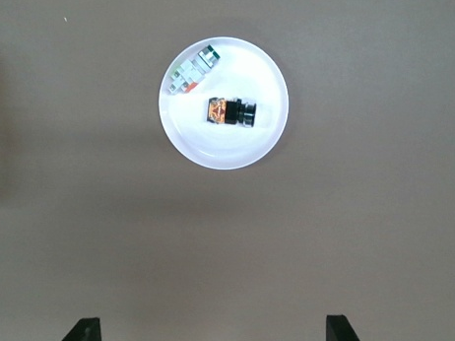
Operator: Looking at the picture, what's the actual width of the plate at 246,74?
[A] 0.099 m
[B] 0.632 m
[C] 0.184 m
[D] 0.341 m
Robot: [C] 0.184 m
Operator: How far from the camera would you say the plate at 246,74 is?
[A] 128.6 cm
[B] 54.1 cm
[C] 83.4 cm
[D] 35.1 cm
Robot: [B] 54.1 cm
